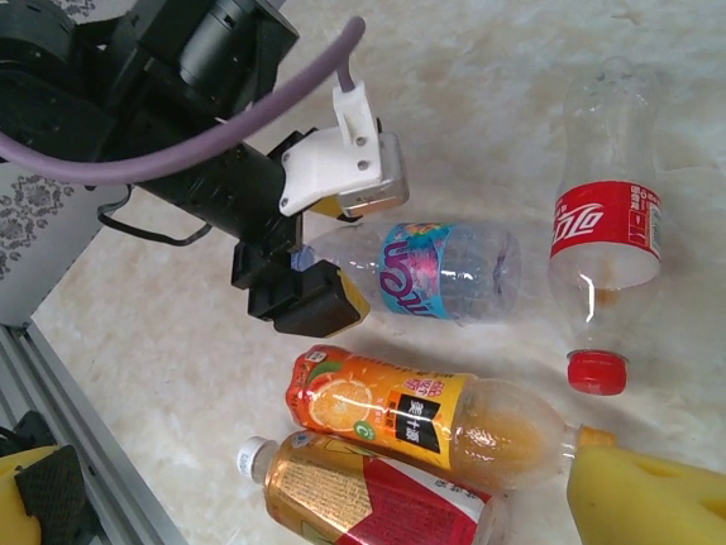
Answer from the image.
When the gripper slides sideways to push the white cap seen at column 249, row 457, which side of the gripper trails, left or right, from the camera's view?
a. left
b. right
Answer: b. right
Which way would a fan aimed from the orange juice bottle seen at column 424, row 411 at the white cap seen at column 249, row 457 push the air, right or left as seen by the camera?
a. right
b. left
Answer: b. left
